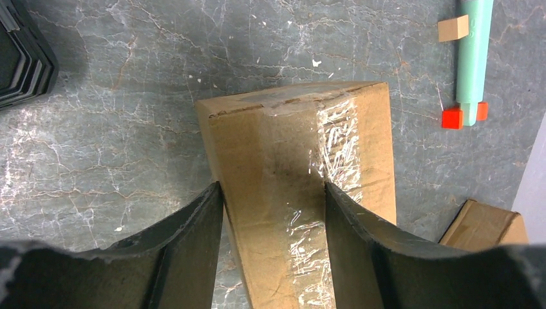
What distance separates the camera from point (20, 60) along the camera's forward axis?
127mm

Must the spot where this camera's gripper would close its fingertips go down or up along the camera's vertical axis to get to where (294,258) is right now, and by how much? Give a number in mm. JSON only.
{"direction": "down", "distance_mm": 36}

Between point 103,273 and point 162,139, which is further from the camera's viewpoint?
point 162,139

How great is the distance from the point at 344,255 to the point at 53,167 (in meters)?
0.198

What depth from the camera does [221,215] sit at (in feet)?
0.435

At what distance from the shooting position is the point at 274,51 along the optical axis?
0.253 meters

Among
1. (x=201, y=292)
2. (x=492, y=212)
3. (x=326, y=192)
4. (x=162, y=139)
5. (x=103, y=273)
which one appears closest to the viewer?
(x=103, y=273)

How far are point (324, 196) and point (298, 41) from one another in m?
0.175

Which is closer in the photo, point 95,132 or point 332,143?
point 332,143

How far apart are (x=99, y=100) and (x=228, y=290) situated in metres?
0.206

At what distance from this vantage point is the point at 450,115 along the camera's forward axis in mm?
393

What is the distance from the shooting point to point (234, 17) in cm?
22.9

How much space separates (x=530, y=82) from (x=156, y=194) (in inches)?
26.84

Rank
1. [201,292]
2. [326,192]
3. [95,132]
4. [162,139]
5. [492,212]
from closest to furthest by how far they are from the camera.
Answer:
[201,292] < [326,192] < [95,132] < [162,139] < [492,212]

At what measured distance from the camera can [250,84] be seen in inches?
9.72

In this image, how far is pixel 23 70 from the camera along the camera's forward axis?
0.128m

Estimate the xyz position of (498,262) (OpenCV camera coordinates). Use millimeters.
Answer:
(29, 14, 36)

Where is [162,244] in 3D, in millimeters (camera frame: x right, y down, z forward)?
(-30, 23, 72)

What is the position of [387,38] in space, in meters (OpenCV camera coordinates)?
(0.128, -0.135, 0.320)

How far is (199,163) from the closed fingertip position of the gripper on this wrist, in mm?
110

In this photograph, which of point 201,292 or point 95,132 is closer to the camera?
point 201,292

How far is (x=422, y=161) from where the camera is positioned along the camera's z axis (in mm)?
398

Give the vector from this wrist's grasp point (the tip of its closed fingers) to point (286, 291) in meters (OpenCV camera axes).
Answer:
(0.007, 0.056, 0.002)

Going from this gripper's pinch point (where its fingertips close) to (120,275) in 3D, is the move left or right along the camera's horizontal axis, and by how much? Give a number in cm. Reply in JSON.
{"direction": "left", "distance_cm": 2.6}

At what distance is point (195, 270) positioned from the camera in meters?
0.092

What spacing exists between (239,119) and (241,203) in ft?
0.132

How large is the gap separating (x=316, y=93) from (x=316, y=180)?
0.145 feet
